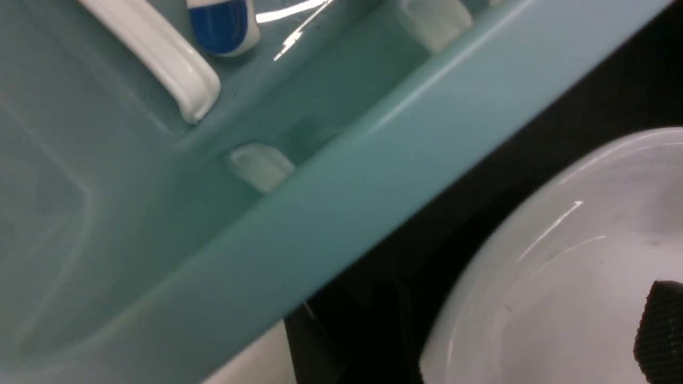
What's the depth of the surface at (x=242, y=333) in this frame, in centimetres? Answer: It's about 6.3 centimetres away.
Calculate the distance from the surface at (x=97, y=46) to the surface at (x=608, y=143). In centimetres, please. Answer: The distance is about 14.7 centimetres.
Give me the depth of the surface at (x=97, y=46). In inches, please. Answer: 5.2 inches from the camera.
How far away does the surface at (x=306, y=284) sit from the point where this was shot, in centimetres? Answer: 6.3 centimetres from the camera.
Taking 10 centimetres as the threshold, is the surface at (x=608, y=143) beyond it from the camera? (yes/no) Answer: Yes
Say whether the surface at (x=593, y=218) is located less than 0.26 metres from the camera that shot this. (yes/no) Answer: Yes
